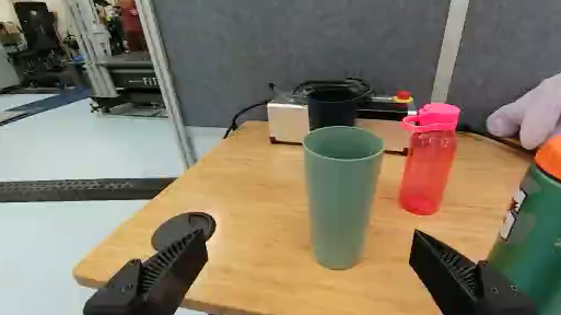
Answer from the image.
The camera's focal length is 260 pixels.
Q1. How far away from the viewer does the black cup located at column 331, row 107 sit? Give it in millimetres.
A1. 418 millimetres.

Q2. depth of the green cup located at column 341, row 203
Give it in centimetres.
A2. 27.6 centimetres.

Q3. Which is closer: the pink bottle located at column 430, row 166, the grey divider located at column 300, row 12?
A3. The pink bottle.

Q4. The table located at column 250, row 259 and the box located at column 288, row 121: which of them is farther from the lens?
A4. The box.

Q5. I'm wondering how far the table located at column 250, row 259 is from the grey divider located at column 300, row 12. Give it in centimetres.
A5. 64.9 centimetres.

